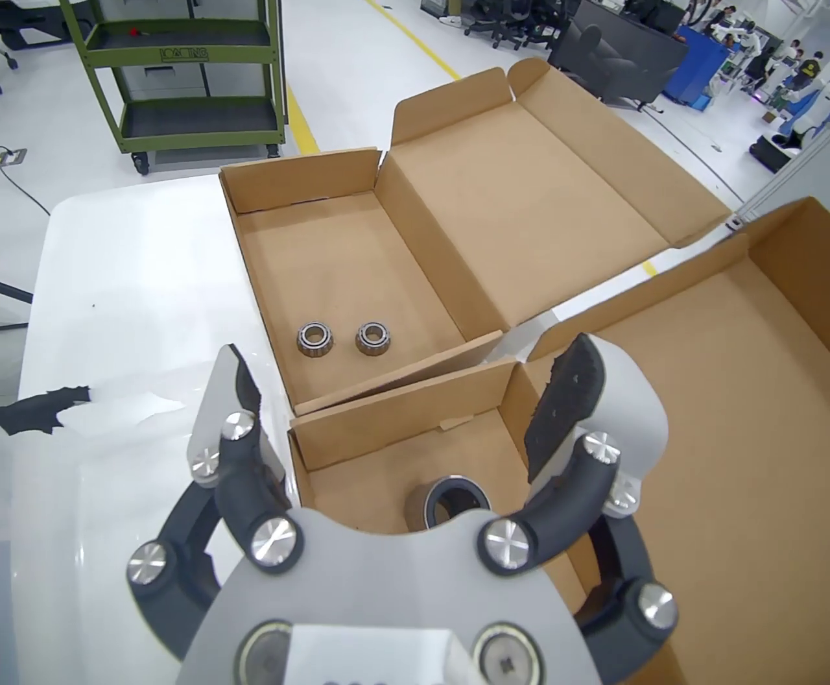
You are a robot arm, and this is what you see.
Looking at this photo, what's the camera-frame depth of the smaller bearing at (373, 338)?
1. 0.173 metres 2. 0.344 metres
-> 2.
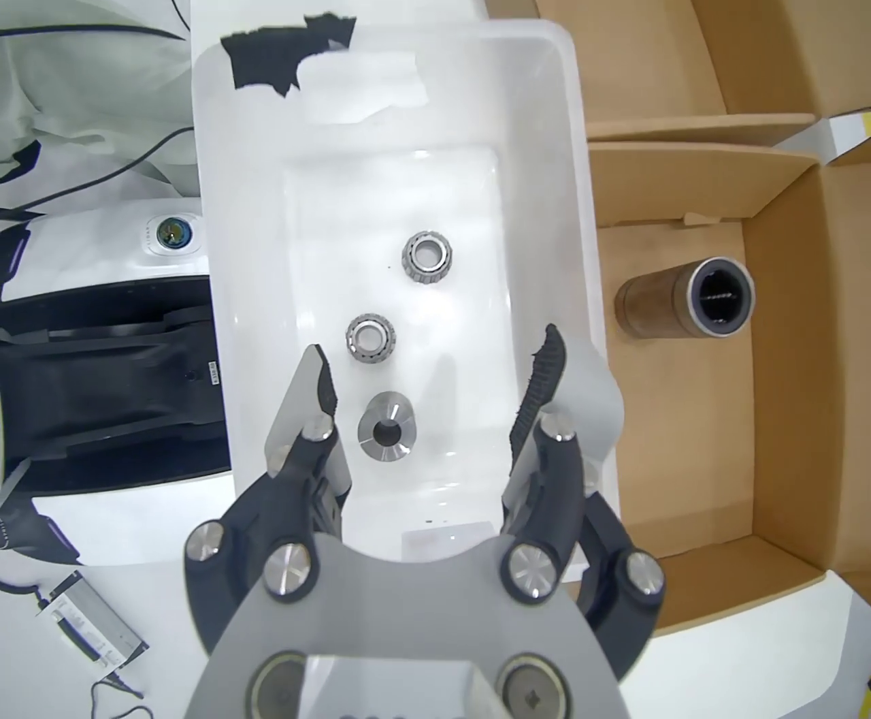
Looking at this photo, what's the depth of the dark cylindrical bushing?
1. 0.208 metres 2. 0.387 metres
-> 1.
